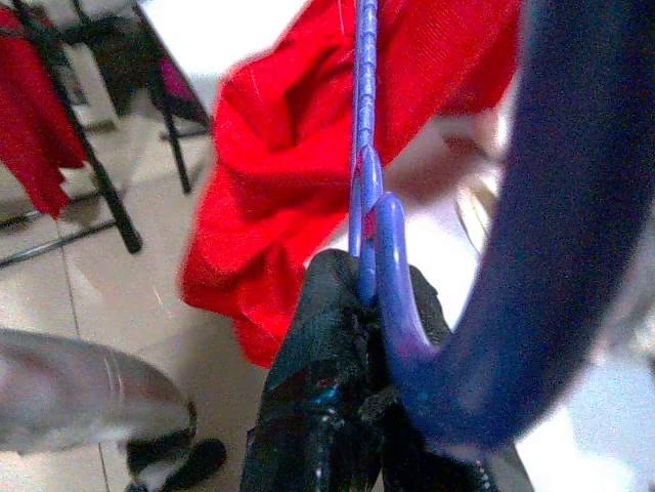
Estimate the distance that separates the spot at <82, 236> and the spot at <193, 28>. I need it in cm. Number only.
78.2
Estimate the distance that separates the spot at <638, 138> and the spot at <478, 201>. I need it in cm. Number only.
25.1
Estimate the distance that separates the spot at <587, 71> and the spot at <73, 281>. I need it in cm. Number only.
112.6
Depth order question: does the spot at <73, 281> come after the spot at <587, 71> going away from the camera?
Yes
